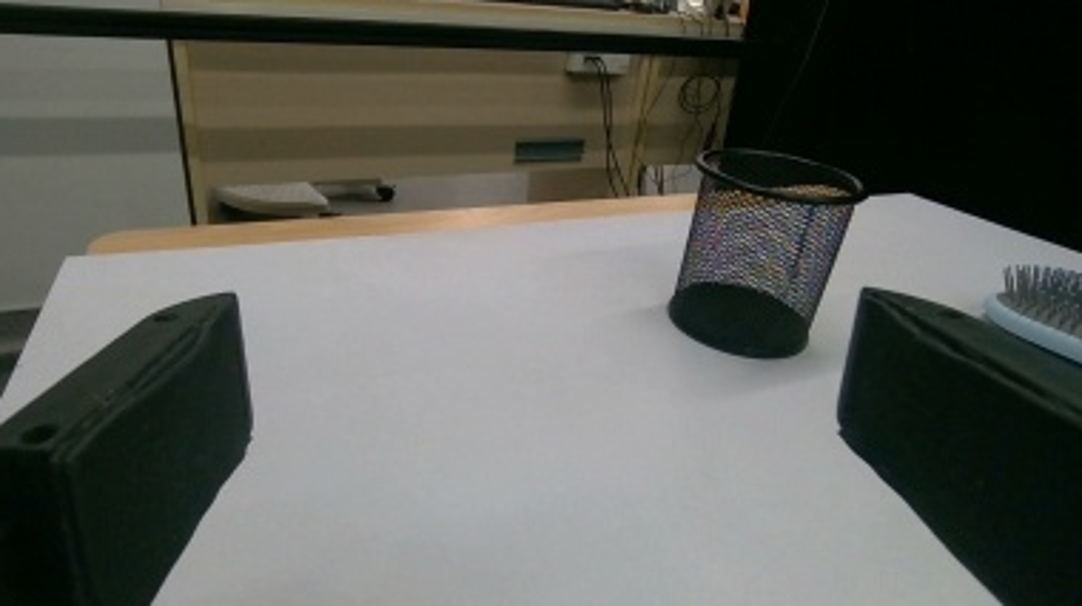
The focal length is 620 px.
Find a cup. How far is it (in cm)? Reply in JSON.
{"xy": [778, 200], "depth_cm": 30.8}
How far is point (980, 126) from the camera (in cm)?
126.1
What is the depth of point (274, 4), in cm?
125.8
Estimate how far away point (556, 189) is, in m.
2.091
